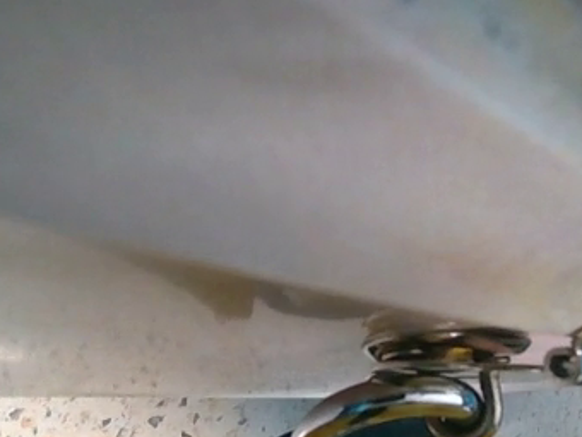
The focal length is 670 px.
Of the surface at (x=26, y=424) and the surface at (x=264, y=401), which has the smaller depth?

surface at (x=26, y=424)

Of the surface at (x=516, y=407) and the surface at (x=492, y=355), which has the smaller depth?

surface at (x=492, y=355)

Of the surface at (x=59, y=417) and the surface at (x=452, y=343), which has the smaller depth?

surface at (x=452, y=343)

